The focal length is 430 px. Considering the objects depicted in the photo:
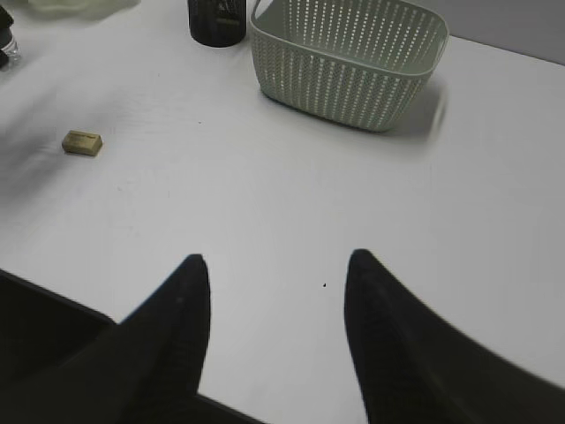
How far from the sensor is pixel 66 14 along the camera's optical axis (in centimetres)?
60.1

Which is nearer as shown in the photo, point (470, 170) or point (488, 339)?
point (488, 339)

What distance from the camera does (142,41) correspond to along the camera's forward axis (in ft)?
1.885

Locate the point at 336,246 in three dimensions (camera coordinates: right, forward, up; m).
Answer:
(0.048, 0.397, -0.046)

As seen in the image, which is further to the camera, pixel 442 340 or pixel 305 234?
pixel 305 234

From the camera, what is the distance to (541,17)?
0.591 m

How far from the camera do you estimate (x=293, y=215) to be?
1.363 feet

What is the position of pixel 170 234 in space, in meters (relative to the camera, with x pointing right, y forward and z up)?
(-0.103, 0.393, -0.035)

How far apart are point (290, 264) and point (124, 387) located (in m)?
0.321

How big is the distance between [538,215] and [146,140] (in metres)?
0.408

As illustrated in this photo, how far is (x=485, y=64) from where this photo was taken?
23.73 inches

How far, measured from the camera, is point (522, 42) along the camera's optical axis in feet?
2.040

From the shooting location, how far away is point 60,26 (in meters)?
0.582

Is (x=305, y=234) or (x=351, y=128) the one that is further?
(x=351, y=128)

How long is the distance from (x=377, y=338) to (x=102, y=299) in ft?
1.019

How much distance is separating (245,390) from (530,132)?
0.434 m

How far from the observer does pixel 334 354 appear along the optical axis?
1.099ft

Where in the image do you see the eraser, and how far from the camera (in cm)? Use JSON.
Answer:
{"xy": [82, 142], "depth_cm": 44.0}
